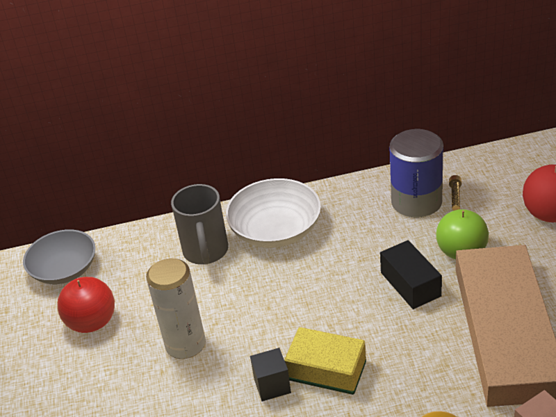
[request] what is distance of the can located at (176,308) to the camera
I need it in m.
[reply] approx. 1.12m
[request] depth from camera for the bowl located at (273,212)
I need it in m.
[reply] approx. 1.37m
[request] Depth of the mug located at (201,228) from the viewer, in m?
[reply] approx. 1.25m
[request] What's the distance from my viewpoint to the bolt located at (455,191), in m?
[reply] approx. 1.35m
